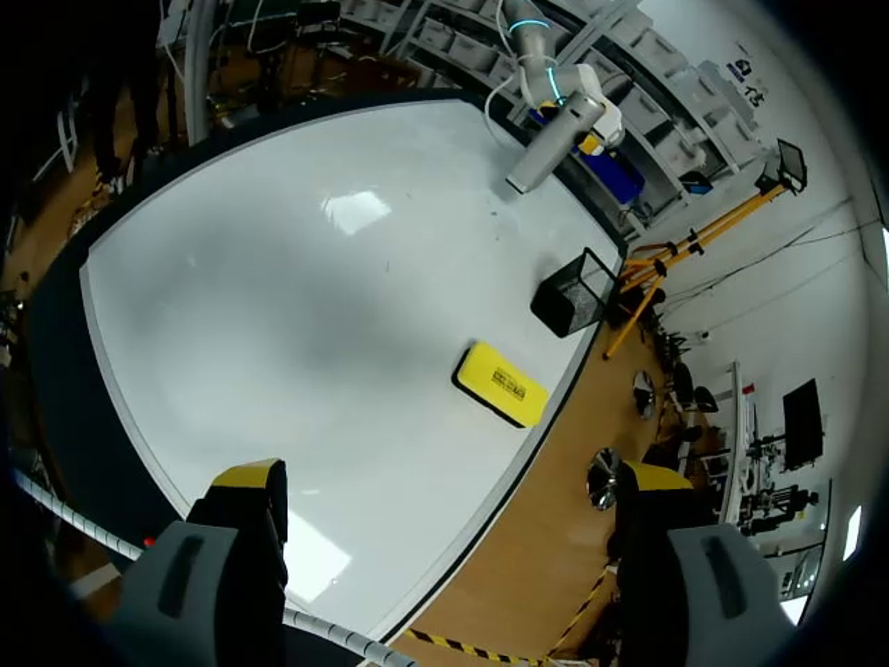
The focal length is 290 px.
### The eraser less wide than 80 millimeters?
yes

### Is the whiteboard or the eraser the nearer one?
the whiteboard

